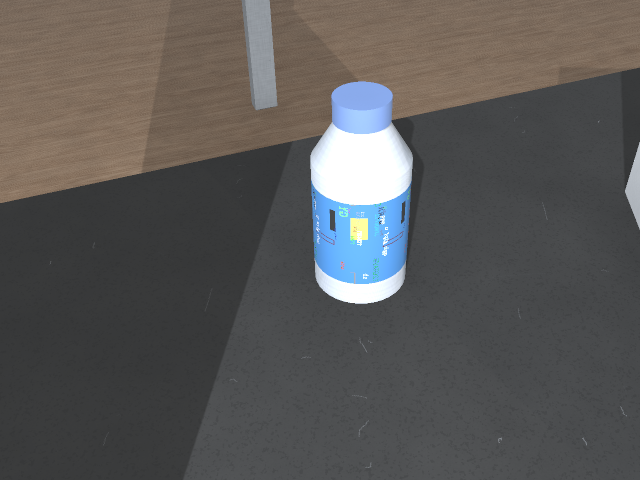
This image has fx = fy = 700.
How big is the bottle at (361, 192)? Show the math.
True size ≈ 12.3 cm
Opposite edges: (361, 82), (361, 303)
Size in the image = 303 - 82 = 221 px
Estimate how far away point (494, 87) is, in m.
2.05
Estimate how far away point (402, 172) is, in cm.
35.1
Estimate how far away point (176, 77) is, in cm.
215.7
